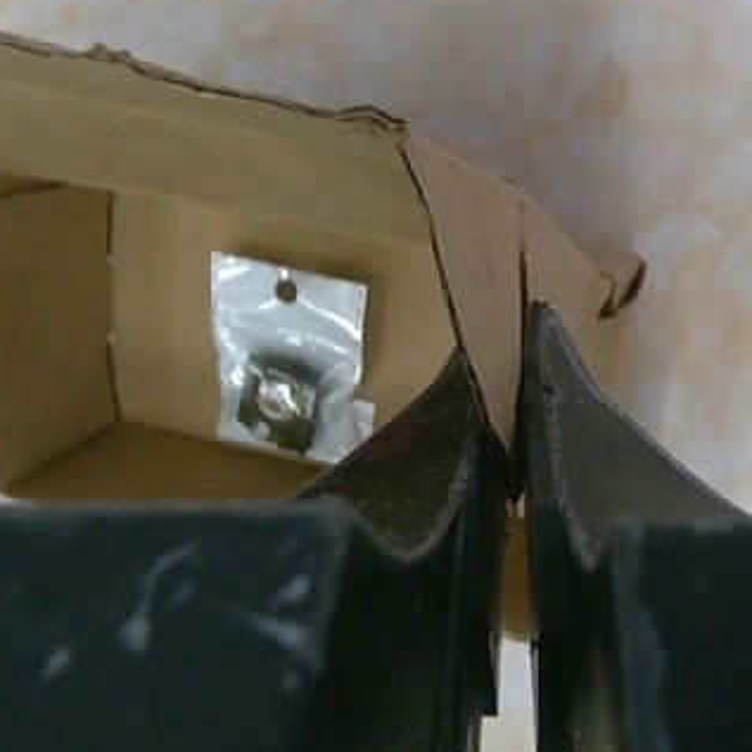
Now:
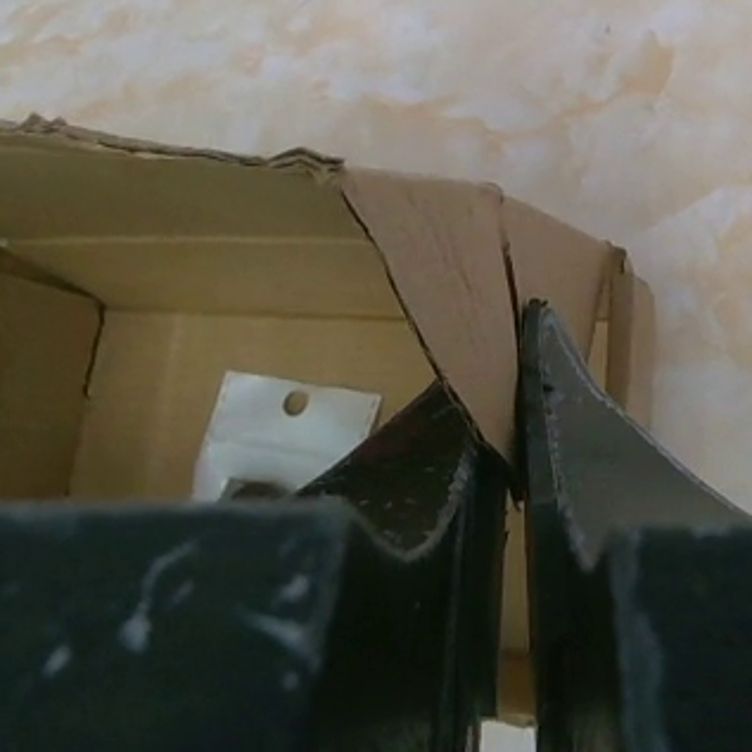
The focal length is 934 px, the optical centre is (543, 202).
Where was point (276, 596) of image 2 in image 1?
on the gripper
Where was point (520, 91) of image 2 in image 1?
[481, 109]
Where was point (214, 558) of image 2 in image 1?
on the gripper
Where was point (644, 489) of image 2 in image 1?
on the gripper
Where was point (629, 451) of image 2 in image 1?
on the gripper
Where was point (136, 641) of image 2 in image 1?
on the gripper
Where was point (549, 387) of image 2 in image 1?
on the gripper
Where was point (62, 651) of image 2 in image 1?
on the gripper
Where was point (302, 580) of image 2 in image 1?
on the gripper
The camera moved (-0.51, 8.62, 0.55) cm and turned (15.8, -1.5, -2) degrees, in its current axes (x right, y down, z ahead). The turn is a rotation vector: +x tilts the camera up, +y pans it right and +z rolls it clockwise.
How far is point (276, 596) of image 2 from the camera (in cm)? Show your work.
In image 1: it moves with the camera, so can't triangulate
Depth by eye ~ 3.2 cm
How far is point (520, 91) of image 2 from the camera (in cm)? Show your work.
In image 1: (481, 109)
Lens distortion: small
With the camera's turn undone = (481, 109) rotated by (-15.8, 1.5, 2) degrees = (504, 367)
Disparity in y = 367 - 91 = 276 px
Pixels from centre = 367 - 202 = 165 px
Depth = (focal length * move down - pixels from centre * move ahead) / disparity = (934 * 8.62 - 165 * 0.55) / 276 = (8051.08 - 90.75) / 276 = 7960.33 / 276 = 28.8 cm
